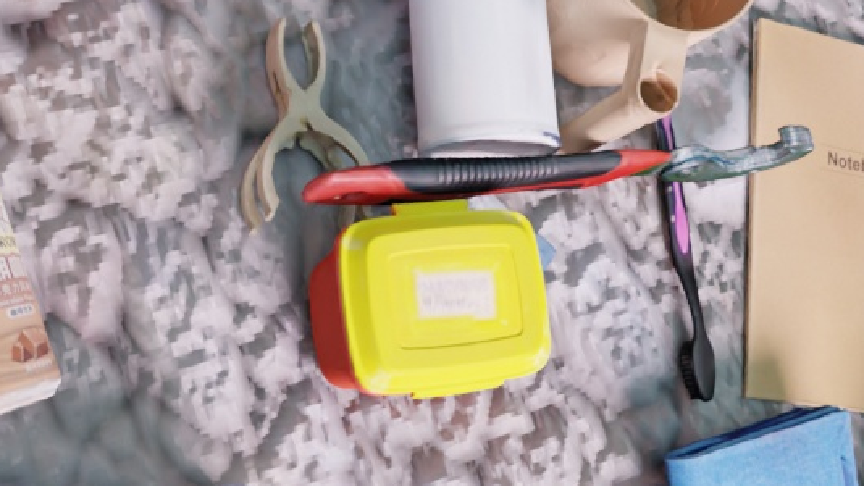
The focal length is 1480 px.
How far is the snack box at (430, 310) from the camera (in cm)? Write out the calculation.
Edges: (309, 298), (547, 299)
True span: about 10.3 cm
Span in the image = sqrt((547 - 309)^2 + (299 - 298)^2) = 238 px
Distance from the camera = focal length * true span / span in the image = 1480 * 10.3 / 238 = 64.1 cm
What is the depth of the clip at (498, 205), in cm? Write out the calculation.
Edges: (468, 198), (550, 267)
True span: about 5.1 cm
Span in the image = sqrt((550 - 468)^2 + (267 - 198)^2) = 107 px
Distance from the camera = focal length * true span / span in the image = 1480 * 5.1 / 107 = 70.5 cm
